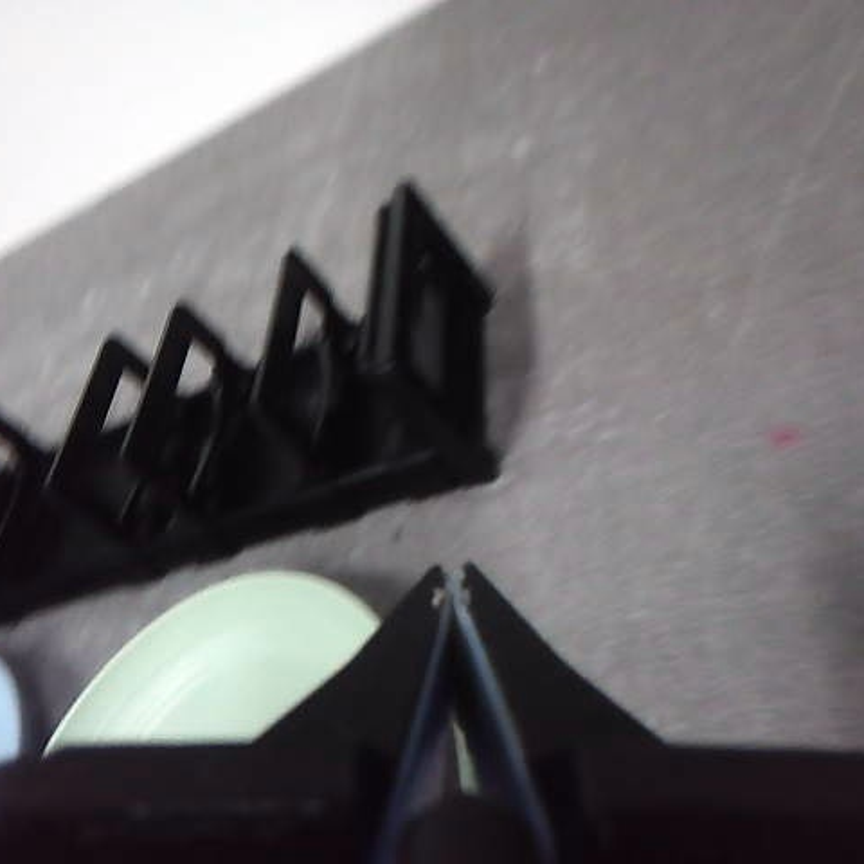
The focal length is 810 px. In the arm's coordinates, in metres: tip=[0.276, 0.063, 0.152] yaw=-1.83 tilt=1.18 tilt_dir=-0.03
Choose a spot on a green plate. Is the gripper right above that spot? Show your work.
Green plate: at (225, 657)
Spot straight below the gripper: (696, 833)
Offset right in the image ≈ -0.184 m
Offset up in the image ≈ 0.094 m
Image right, in the arm's axes = (cos(yaw), sin(yaw)) = (cos(-1.83), sin(-1.83)) = (-0.256, -0.967)
Image up, in the arm's axes = (-sin(yaw), cos(yaw)) = (0.967, -0.256)
Move = offset right × image right + offset up × image up = -0.184 × (-0.256, -0.967) + 0.094 × (0.967, -0.256) = (0.138, 0.154) m
Target = tip + move = (0.276, 0.063) + (0.138, 0.154) = (0.414, 0.217) m
Length of the move = √(0.138² + 0.154²) = 0.207 m
Lined up (within 0.02 m)? 0.207 ≥ 0.02, so no
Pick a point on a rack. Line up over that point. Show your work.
Rack: at (386, 387)
Spot straight below the gripper: (696, 833)
Offset right in the image ≈ -0.064 m
Offset up in the image ≈ 0.141 m
Image right, in the arm's axes = (cos(yaw), sin(yaw)) = (cos(-1.83), sin(-1.83)) = (-0.256, -0.967)
Image up, in the arm's axes = (-sin(yaw), cos(yaw)) = (0.967, -0.256)
Move = offset right × image right + offset up × image up = -0.064 × (-0.256, -0.967) + 0.141 × (0.967, -0.256) = (0.153, 0.026) m
Target = tip + move = (0.276, 0.063) + (0.153, 0.026) = (0.429, 0.089) m
Length of the move = √(0.153² + 0.026²) = 0.155 m
Already lined up (within 0.02 m)? 0.155 ≥ 0.02, so no
